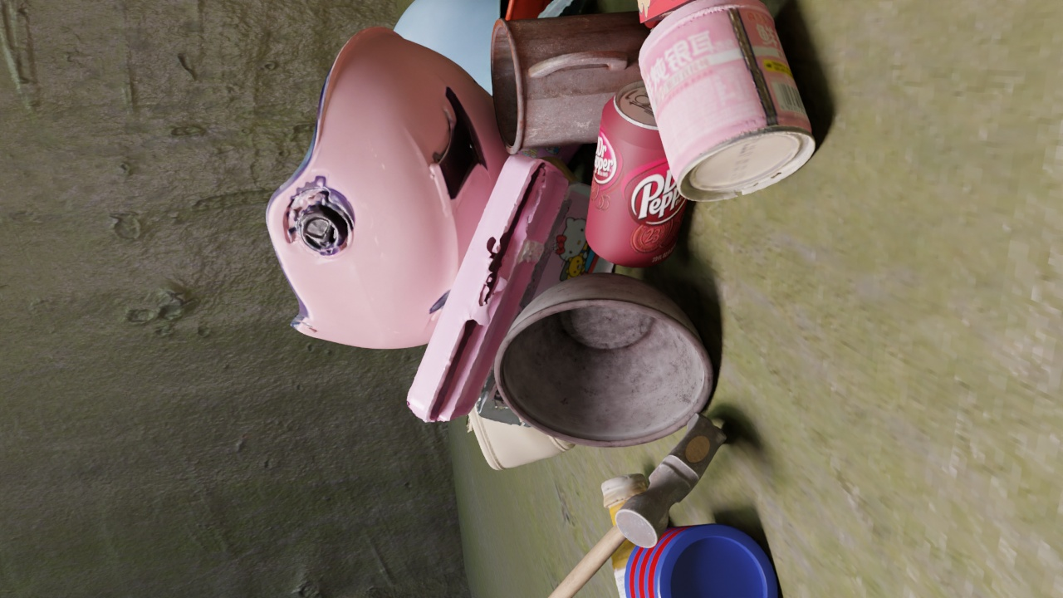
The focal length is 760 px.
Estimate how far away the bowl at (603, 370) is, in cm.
53.1
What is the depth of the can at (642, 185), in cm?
49.2
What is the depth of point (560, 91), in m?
0.468
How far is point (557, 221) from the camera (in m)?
0.665
